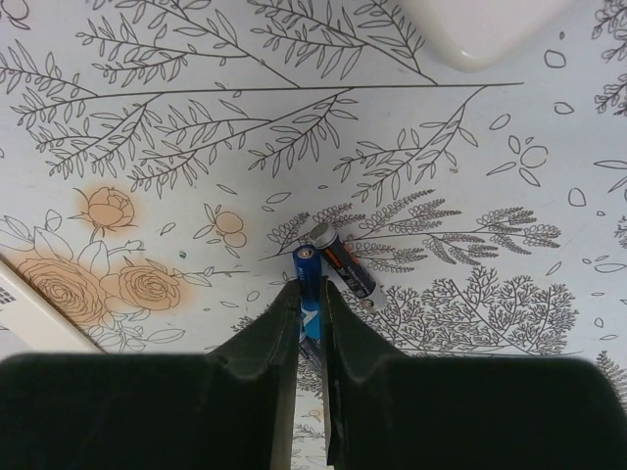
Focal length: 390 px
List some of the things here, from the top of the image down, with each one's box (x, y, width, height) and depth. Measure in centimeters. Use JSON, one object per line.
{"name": "white plastic object", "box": [402, 0, 171, 71], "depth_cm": 9.0}
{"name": "white plastic object", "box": [0, 262, 100, 90], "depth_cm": 16.6}

